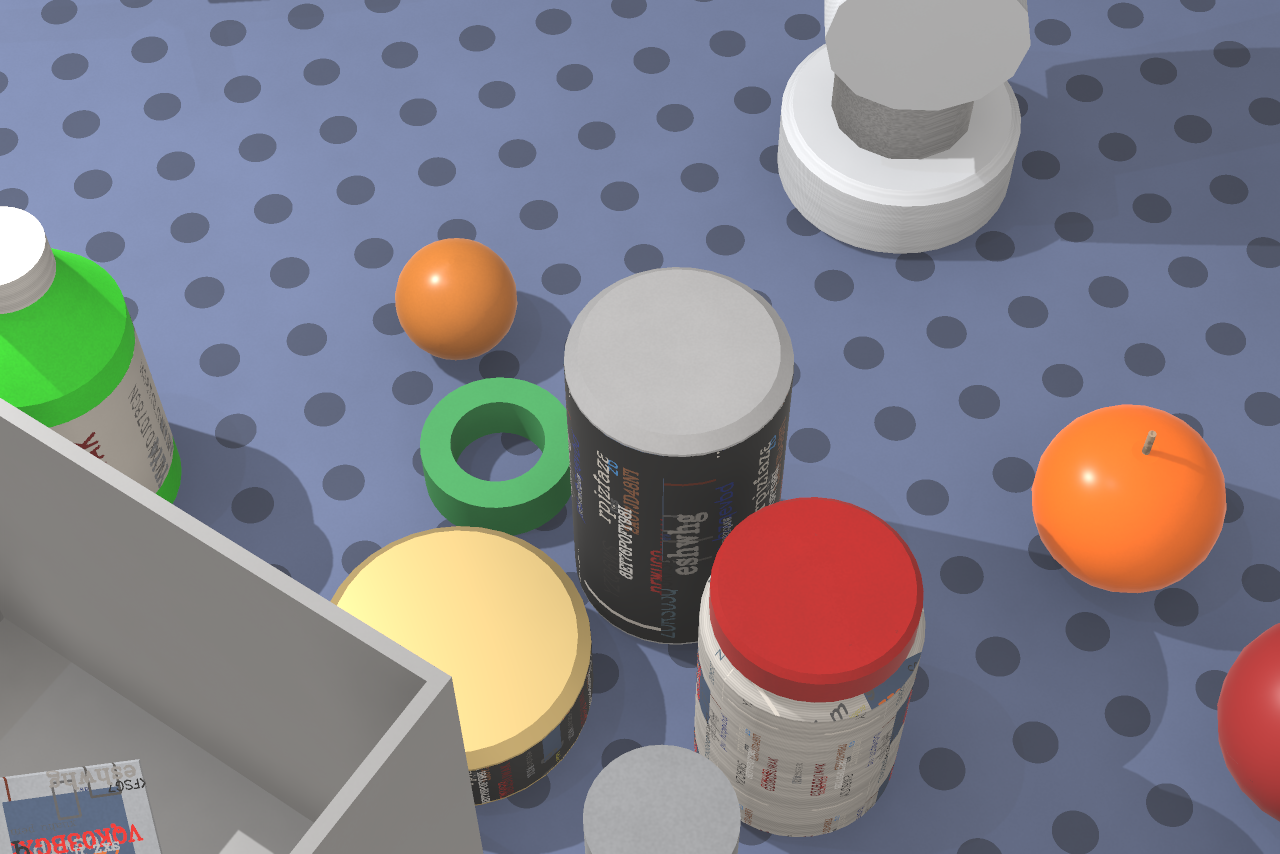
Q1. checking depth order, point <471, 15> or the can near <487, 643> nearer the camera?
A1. can near <487, 643>

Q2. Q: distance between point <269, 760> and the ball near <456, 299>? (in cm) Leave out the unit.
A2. 17.5

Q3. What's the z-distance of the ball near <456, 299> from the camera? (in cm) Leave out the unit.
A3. 69.6

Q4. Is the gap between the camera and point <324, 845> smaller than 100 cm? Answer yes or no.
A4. Yes.

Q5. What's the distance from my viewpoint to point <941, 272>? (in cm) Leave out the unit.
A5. 75.0

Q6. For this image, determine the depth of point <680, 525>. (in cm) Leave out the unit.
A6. 59.8

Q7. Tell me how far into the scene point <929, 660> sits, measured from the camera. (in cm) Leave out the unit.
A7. 66.2

